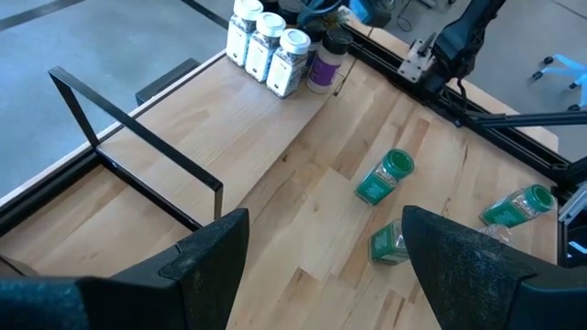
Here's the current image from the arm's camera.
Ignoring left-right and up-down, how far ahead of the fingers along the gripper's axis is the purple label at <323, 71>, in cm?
Moving straight along its axis, the tool tip reaches the level of the purple label at <323, 71> after 44.1 cm.

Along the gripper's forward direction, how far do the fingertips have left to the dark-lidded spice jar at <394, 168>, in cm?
Only counting the approach direction, the dark-lidded spice jar at <394, 168> is forward of the fingertip plane by 30.4 cm.

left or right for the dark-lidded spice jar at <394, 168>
Relative to the end effector, the dark-lidded spice jar at <394, 168> falls on the right.

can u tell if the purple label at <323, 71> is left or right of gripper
In the photo, the purple label at <323, 71> is found to the right of the gripper.

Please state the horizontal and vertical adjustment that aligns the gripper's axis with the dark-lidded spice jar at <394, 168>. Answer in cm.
The sideways and vertical offset from the gripper's axis to the dark-lidded spice jar at <394, 168> is 13.2 cm right and 9.1 cm down.

